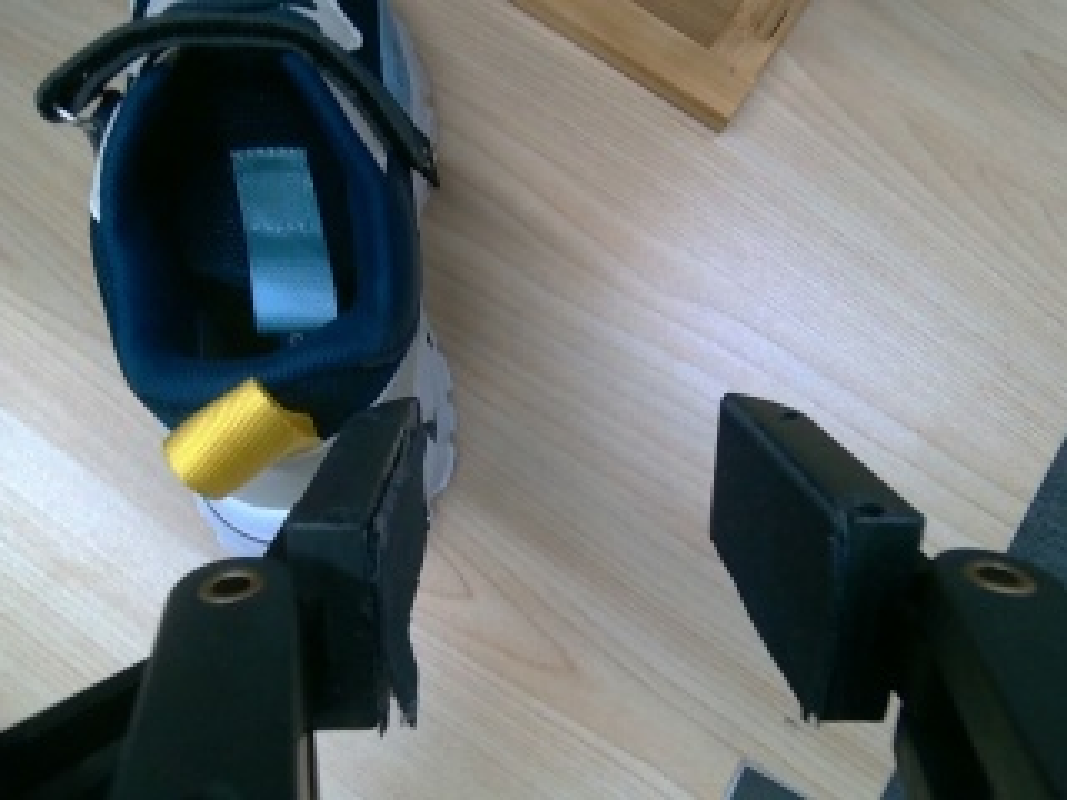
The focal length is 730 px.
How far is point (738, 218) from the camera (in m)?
0.262
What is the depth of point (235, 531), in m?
0.203
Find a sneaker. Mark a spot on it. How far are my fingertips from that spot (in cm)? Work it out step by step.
Where the fingertips would meet: at (569, 442), depth ≈ 11.2 cm
Sneaker: at (265, 128), depth ≈ 19.9 cm
Forward = object depth - fingertip depth = 19.9 - 11.2 = 8.7 cm
Right of the fingertips ≈ -7.7 cm
Down from the fingertips ≈ -8.1 cm
Distance = √(forward² + right² + down²) = √(8.7² + (-7.7)² + (-8.1)²) = 14.2 cm
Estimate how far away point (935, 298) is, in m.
0.260
